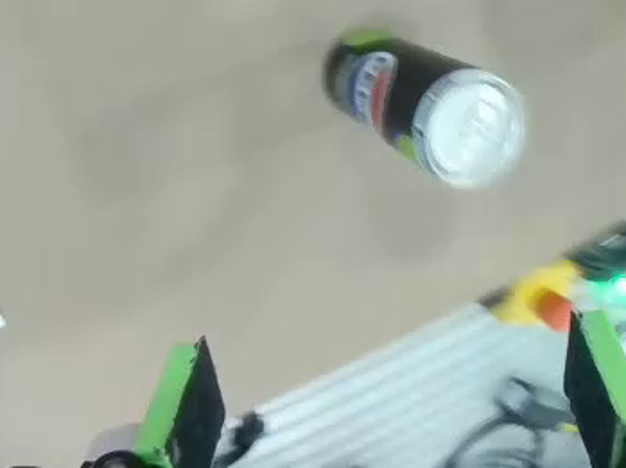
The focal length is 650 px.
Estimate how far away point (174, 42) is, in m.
0.360
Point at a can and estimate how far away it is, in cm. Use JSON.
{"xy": [438, 108], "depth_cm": 29.2}
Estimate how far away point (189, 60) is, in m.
0.367
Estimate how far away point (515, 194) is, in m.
0.501
